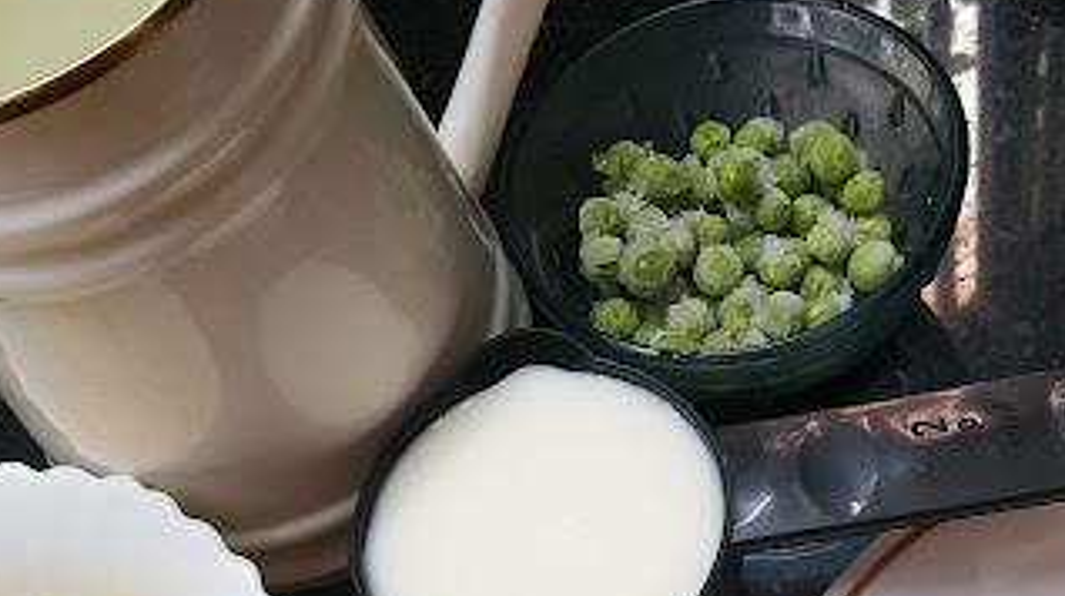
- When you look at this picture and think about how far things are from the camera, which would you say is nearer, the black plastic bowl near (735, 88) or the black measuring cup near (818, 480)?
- The black measuring cup.
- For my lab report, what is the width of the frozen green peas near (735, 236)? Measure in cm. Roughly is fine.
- 6 cm.
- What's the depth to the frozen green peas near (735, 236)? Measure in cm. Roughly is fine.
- 48 cm.
